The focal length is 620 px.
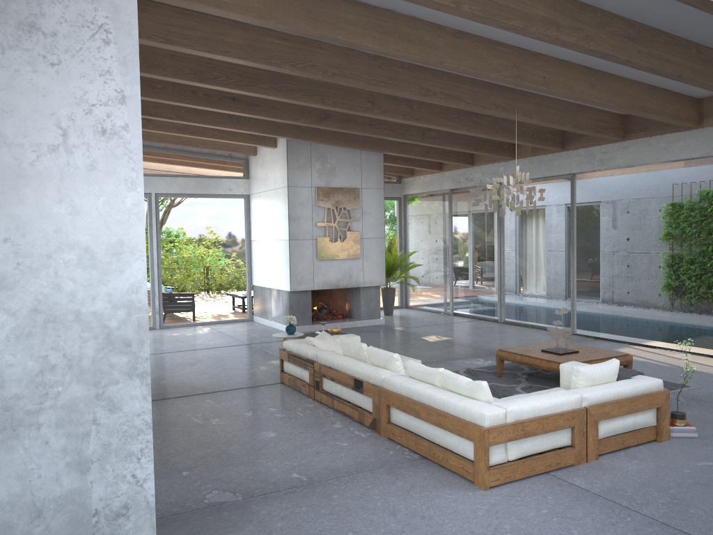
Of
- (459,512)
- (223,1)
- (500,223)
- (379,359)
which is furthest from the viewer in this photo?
(500,223)

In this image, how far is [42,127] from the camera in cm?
205

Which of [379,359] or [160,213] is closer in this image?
[379,359]

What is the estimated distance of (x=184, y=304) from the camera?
492 inches

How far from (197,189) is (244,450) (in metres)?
8.36

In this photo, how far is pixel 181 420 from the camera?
5.96m

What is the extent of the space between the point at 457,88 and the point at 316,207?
4.34 m

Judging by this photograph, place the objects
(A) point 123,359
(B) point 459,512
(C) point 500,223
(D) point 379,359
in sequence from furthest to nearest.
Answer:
(C) point 500,223, (D) point 379,359, (B) point 459,512, (A) point 123,359

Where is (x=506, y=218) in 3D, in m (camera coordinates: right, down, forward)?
(2.90, -0.95, 11.94)

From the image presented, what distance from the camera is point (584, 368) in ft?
16.1

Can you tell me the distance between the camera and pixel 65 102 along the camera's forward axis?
2074 mm

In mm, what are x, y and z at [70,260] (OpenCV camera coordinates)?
(-971, -22, 2098)

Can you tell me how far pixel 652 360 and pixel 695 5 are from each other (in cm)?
508

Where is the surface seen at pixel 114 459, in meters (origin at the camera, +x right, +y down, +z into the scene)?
(-0.86, 0.68, 2.19)

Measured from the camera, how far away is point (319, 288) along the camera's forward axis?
11.6m

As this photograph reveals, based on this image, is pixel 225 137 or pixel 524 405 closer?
pixel 524 405

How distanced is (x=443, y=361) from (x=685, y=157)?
438 cm

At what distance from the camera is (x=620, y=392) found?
4.84 metres

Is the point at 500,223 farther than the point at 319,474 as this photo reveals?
Yes

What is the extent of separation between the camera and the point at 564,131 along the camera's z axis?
1039 centimetres

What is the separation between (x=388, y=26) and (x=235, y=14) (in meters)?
1.52

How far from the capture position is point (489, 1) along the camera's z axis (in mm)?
5049

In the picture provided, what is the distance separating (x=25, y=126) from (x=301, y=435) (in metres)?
3.96
